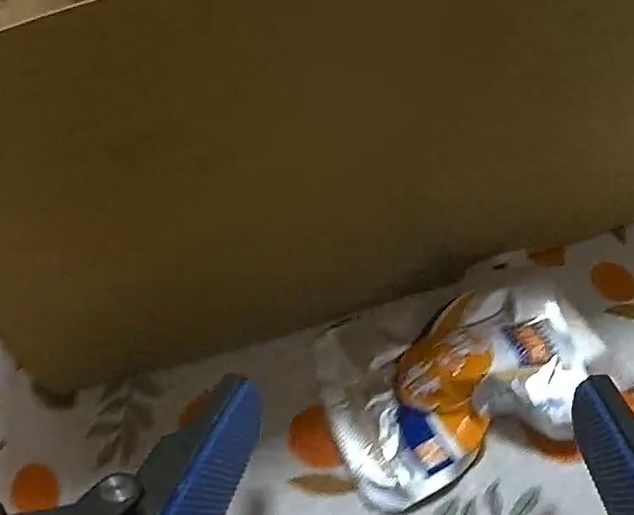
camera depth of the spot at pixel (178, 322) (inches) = 6.1
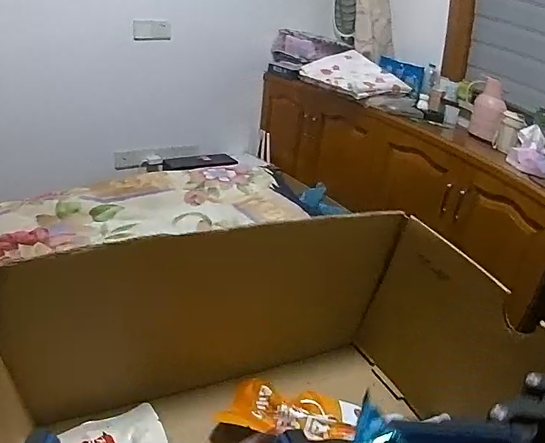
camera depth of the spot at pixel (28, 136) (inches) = 65.4
